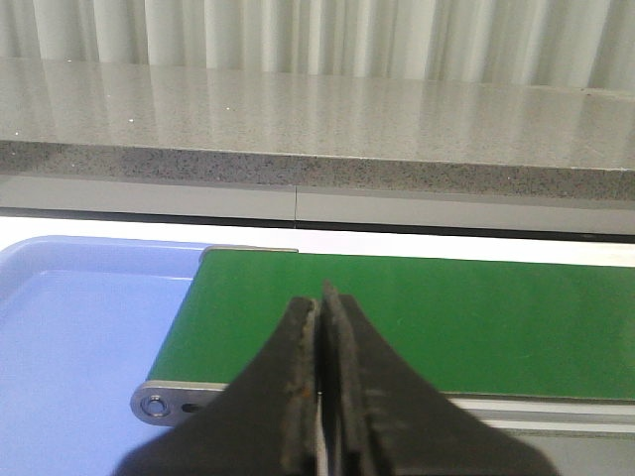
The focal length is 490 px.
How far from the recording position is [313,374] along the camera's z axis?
0.089 meters

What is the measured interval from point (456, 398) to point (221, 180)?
380mm

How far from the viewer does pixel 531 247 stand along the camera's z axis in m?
0.574

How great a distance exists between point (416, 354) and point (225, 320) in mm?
123

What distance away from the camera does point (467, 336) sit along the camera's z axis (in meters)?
0.313

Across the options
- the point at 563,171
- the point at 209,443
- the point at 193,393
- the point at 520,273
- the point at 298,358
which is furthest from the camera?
the point at 563,171

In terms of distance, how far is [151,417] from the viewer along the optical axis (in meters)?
0.266

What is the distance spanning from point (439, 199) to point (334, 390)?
50.4cm

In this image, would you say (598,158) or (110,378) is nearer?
(110,378)

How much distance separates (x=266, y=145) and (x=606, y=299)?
1.239 feet

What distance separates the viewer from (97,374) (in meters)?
0.355

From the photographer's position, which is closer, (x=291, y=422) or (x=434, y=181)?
(x=291, y=422)

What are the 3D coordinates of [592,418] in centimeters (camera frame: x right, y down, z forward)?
(15.1, 11.2, 27.0)

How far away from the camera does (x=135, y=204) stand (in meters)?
0.591

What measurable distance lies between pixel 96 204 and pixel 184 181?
0.378 ft

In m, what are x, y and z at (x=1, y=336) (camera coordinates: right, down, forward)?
(-0.250, 0.095, 0.386)

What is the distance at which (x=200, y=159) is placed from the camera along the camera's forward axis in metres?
0.557

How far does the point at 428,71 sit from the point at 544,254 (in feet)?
1.939

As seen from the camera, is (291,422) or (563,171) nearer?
(291,422)

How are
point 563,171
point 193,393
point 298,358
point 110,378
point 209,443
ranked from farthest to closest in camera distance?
point 563,171
point 110,378
point 193,393
point 298,358
point 209,443

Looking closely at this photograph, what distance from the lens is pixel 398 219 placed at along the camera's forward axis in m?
0.594

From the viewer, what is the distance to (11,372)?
0.353 metres

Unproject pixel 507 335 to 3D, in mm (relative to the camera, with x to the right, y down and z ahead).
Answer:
(122, 77, 315)
